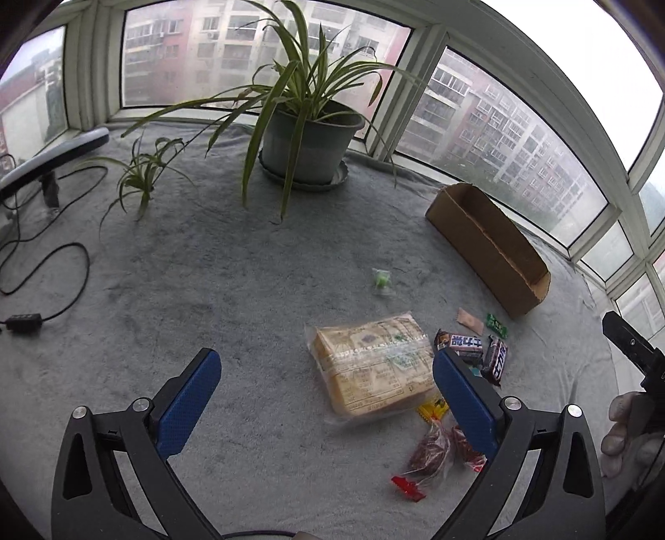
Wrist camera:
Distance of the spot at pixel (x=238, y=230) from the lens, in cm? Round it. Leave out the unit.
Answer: 29
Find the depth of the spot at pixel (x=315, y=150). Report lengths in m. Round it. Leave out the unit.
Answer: 0.31
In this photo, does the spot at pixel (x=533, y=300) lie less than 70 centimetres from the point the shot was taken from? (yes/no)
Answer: Yes
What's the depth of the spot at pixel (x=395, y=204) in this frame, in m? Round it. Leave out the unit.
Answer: 0.42
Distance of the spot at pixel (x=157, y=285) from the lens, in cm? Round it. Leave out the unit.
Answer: 22
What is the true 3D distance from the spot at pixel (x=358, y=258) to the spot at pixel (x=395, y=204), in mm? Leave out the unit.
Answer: 163
